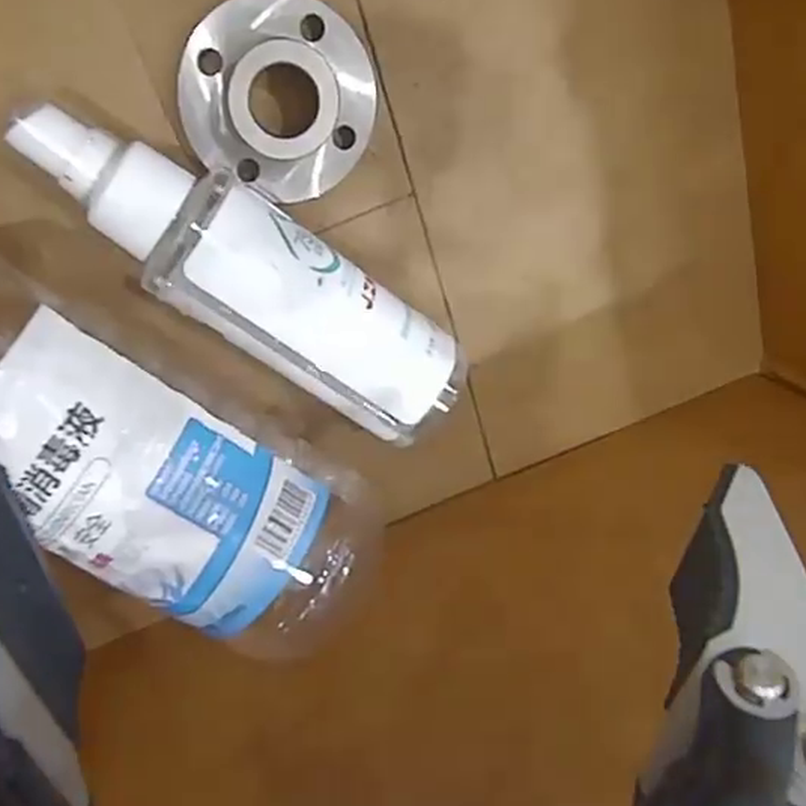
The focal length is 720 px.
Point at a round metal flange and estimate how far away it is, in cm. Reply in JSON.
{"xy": [244, 48], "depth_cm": 19.5}
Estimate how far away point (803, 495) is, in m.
0.208
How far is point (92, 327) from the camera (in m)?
0.198
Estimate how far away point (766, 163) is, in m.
0.230
